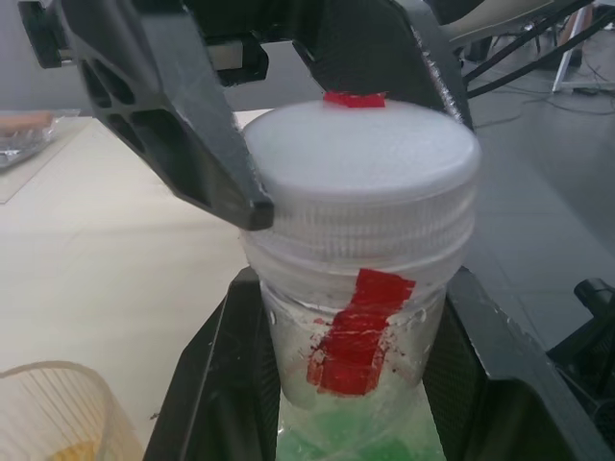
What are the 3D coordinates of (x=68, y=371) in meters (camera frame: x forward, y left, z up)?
(0.144, 0.091, -0.053)

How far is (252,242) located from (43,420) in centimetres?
15.6

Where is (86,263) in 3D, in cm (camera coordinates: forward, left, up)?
(32.4, 18.9, -2.7)

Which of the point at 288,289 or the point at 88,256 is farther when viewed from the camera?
the point at 88,256

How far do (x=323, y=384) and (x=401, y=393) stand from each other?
0.015m

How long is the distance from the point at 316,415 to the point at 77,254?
1.099 feet

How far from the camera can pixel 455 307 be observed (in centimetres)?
6.2

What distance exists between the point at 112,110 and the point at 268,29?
64 millimetres

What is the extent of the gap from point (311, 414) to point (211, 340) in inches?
0.98

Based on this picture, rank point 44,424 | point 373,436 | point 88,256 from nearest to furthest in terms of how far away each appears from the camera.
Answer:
point 373,436 < point 44,424 < point 88,256

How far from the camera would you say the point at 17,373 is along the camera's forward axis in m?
0.142

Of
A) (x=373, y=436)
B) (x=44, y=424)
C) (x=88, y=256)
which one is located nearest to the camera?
(x=373, y=436)

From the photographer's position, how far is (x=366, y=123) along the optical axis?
6.0 cm

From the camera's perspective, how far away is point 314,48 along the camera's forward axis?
0.101m

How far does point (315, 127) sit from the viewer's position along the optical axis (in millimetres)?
60

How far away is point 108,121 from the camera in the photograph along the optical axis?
0.069 meters

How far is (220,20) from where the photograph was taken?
4.07 inches

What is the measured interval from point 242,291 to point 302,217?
25 mm

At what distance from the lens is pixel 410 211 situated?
0.163ft

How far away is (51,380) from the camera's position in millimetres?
147

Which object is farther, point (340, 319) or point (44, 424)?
point (44, 424)

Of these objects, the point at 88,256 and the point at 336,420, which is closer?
the point at 336,420

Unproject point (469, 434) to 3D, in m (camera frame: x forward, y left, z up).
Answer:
(0.058, -0.025, -0.032)
